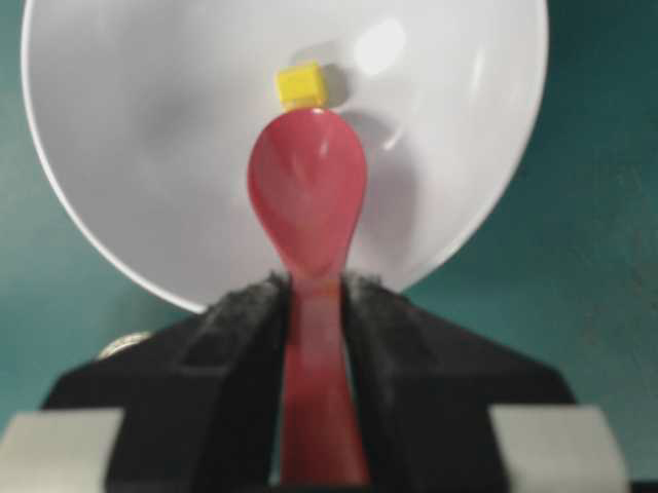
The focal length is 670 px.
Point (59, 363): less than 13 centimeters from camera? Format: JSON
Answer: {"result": false}
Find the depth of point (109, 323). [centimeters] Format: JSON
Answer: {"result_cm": 25.6}
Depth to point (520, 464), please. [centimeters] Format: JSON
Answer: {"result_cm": 7.1}
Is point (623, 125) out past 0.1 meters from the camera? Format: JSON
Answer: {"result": true}
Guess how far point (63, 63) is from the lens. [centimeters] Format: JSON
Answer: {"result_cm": 19.1}
